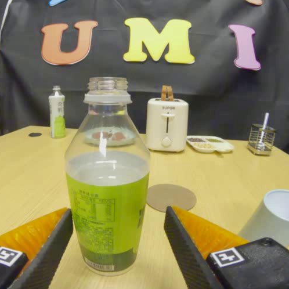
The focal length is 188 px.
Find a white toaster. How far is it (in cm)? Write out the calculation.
Pixel: (167, 124)
Edge pixels: (146, 122), (187, 124)
Size in pixels = √((187 − 146)² + (124 − 122)²) = 41 px
True size ≈ 11.9 cm
Depth = focal length × true size / size in pixels = 188 × 11.9 / 41 = 54.6 cm
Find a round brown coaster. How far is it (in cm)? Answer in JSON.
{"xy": [171, 197], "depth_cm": 29.2}
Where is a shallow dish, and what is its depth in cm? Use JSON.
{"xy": [209, 143], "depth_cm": 58.6}
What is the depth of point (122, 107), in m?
0.127
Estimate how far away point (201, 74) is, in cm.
76.7
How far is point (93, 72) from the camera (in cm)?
83.5
